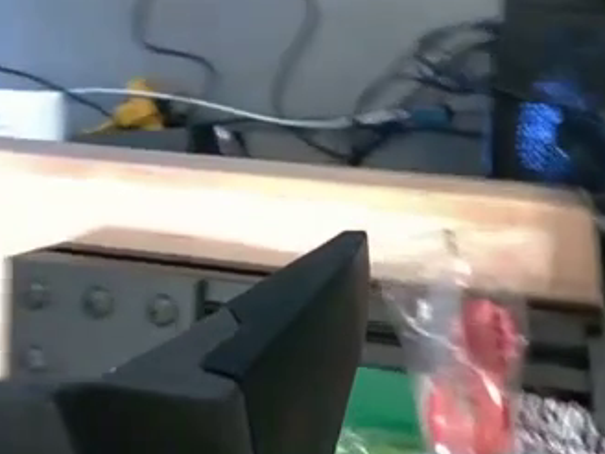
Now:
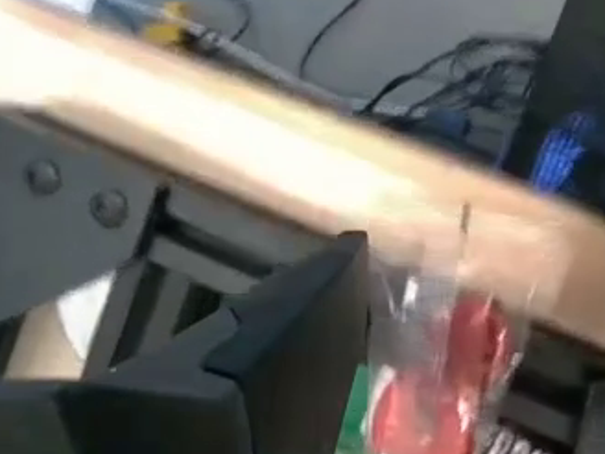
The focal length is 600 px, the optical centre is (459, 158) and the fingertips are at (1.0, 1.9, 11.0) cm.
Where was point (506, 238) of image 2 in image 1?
[492, 239]
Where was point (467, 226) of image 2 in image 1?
[455, 241]
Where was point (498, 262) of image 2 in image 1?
[488, 262]
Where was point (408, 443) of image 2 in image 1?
[457, 429]
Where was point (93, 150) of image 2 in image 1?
[132, 266]
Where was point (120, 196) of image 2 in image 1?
[167, 298]
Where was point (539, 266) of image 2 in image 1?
[522, 256]
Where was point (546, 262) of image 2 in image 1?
[532, 250]
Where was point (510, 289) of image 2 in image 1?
[504, 281]
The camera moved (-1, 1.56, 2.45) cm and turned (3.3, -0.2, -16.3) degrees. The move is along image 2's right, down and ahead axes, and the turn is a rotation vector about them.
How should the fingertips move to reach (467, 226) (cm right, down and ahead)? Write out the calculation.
In image 1: (455, 241)
Lens distortion: small
Without the rotation = (455, 241) rotated by (-3.3, 0.2, 16.3) degrees = (429, 272)
Shift in y = 272 - 226 = 46 px
Pixels from centre = 272 - 158 = 114 px
Depth = (focal length × move down - pixels from centre × move ahead) / shift = (600 × 1.56 - 114 × 2.45) / 46 = (936 - 279.3) / 46 = 656.7 / 46 = 14.3 cm
Right of the camera = (x - centre x) × depth / focal length = (467 - 459) × 14.3 / 600 = 0.2 cm
Down from the camera = (y - centre y) × depth / focal length = (226 - 158) × 14.3 / 600 = 1.6 cm
From the fingertips = (right, down, depth) - fingertips = (0.2, 1.6, 14.3) - (1.0, 1.9, 11.0) = (-0.8, -0.3, 3.3) cm
If I closed now, would that point be between the fingertips? no
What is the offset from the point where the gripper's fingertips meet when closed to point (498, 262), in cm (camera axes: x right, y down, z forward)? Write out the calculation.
In image 1: (488, 262)
Lens distortion: small
Without the rotation = (488, 262) rotated by (-3.3, 0.2, 16.3) degrees = (455, 302)
Shift in x = 455 - 498 = -43 px
Pixels from centre = 455 - 459 = -4 px
Depth = (focal length × move right - pixels from centre × move ahead) / shift = (600 × (-1) - (-4) × 2.45) / (-43) = (-600 - (-9.8)) / (-43) = -590.2 / (-43) = 13.7 cm
Right of the camera = (x - centre x) × depth / focal length = (498 - 459) × 13.7 / 600 = 0.9 cm
Down from the camera = (y - centre y) × depth / focal length = (262 - 158) × 13.7 / 600 = 2.4 cm
From the fingertips = (right, down, depth) - fingertips = (0.9, 2.4, 13.7) - (1.0, 1.9, 11.0) = (-0.1, 0.5, 2.7) cm
If I closed now, would that point be between the fingertips? no
